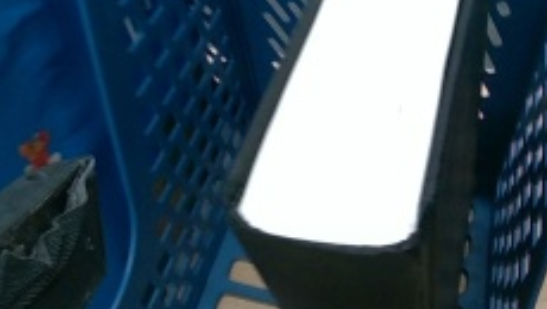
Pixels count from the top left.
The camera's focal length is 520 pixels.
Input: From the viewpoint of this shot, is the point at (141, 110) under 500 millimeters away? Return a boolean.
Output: true
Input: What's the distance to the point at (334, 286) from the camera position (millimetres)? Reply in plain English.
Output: The z-distance from the camera to the point at (334, 286) is 104 millimeters.
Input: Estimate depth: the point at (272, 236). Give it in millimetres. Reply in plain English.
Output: The depth at the point at (272, 236) is 97 millimeters.
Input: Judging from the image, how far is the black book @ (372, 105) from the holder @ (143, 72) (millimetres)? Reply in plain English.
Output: Between the black book @ (372, 105) and the holder @ (143, 72), the distance is 134 millimeters.
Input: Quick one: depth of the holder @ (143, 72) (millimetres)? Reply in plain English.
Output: The range from the camera to the holder @ (143, 72) is 220 millimeters.
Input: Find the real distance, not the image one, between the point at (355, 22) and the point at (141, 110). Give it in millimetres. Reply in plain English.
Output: Measured in 3D, the distance from the point at (355, 22) to the point at (141, 110) is 120 millimeters.
